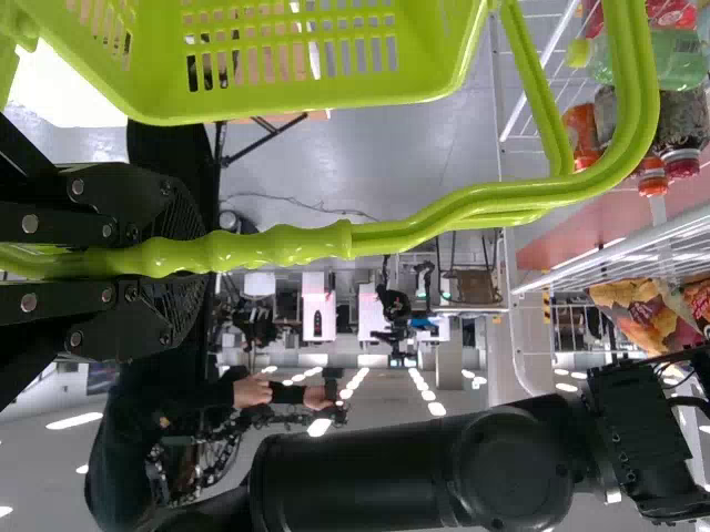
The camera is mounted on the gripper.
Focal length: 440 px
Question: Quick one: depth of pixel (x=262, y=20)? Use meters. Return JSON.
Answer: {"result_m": 0.336}

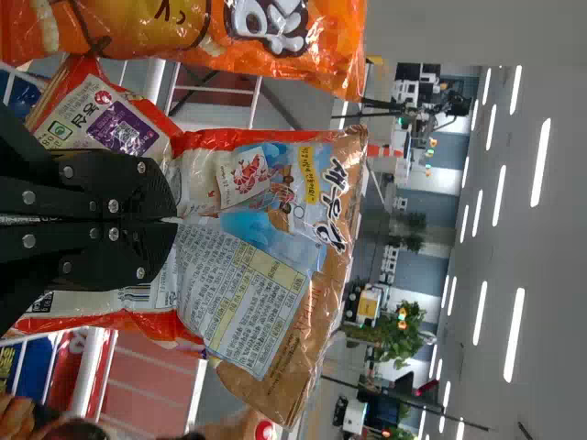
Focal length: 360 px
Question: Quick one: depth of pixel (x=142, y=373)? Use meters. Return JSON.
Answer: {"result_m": 0.275}

